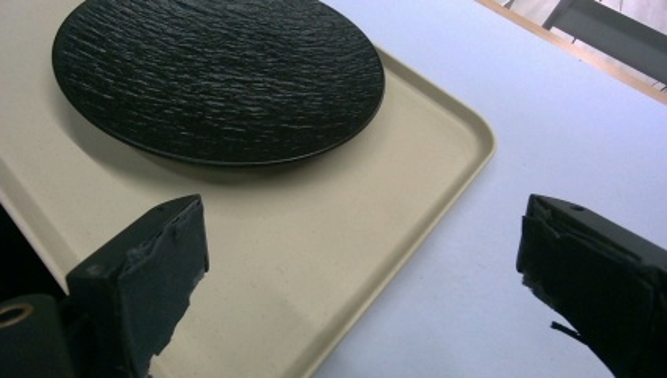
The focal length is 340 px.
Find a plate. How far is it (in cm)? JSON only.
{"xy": [219, 77], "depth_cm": 23.1}
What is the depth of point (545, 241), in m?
0.081
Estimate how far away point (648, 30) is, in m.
1.357
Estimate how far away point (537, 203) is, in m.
0.084
